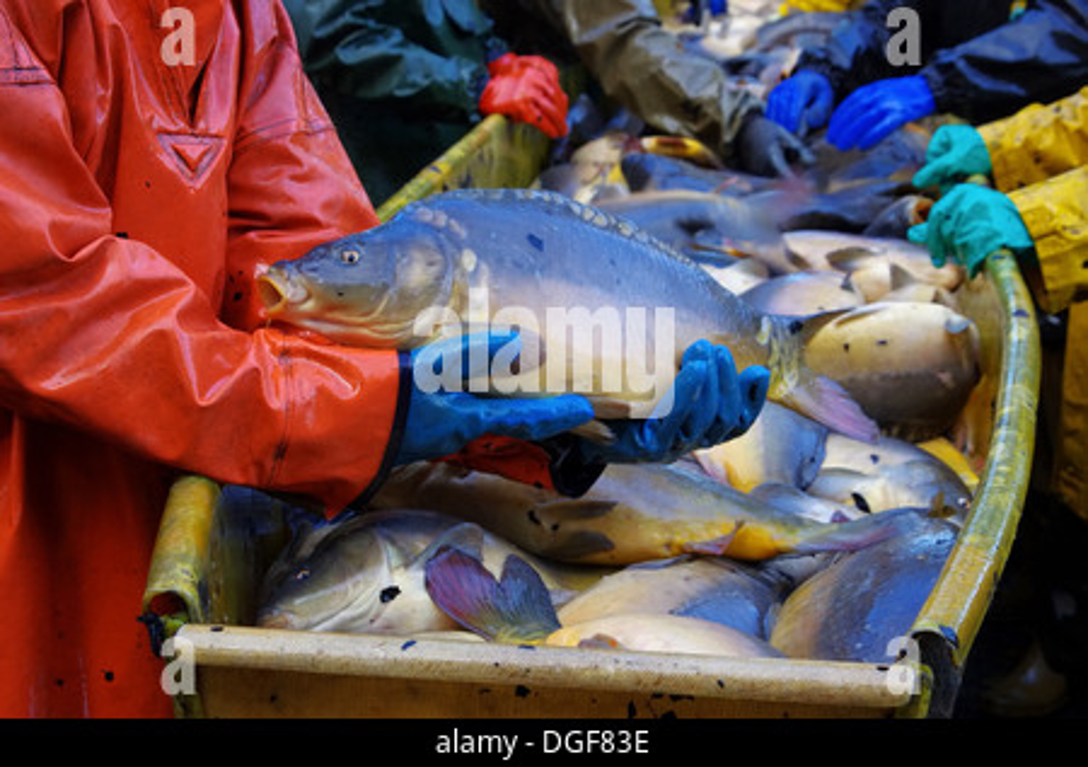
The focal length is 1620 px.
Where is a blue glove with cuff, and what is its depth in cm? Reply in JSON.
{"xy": [472, 412], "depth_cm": 151.9}
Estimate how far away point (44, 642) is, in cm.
150.4
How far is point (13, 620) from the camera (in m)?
1.475
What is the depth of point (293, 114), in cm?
169.7
